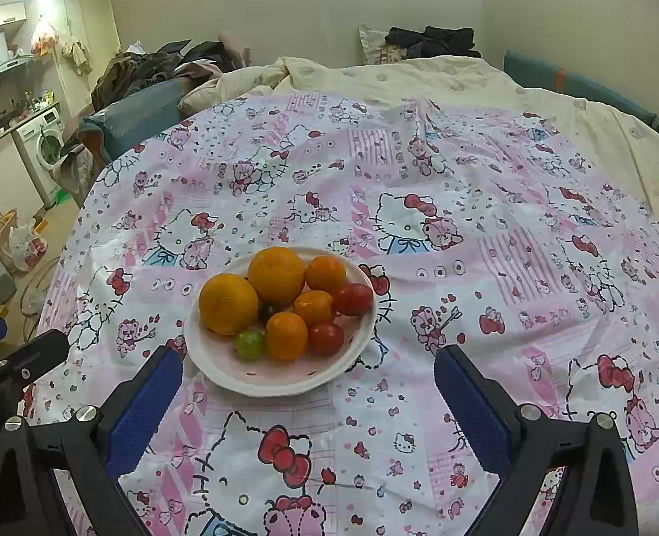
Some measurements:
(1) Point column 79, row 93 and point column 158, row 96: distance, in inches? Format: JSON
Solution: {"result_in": 101.8}
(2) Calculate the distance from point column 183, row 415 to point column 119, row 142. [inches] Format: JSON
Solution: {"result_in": 20.8}
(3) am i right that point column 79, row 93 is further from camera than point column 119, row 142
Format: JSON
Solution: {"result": true}
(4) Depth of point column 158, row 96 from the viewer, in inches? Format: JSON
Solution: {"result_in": 24.2}
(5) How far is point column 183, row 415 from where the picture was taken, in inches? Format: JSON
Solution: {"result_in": 9.4}
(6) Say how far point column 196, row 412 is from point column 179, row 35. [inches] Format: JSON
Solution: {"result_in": 67.0}
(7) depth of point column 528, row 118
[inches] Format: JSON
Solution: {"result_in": 23.8}
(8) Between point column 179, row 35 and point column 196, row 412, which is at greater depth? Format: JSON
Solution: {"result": "point column 179, row 35"}
